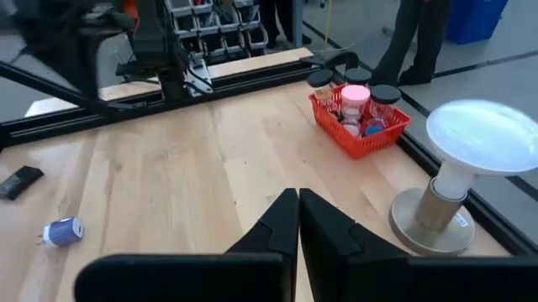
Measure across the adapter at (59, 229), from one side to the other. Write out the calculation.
Actual span ≈ 3.5 cm
Edges: (57, 221), (64, 245)
Apparent span = √((64 - 57)² + (245 - 221)²) = 25 px
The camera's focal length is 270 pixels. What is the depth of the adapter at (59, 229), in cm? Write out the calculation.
Distance from the camera = focal length × actual span / apparent span = 270 × 3.5 / 25 = 37.8 cm
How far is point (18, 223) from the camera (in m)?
0.412
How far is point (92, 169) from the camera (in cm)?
49.2
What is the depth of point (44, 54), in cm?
29.2
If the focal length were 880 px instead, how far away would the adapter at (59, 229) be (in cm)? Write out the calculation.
Distance from the camera = focal length × actual span / apparent span = 880 × 3.5 / 25 = 123.2 cm
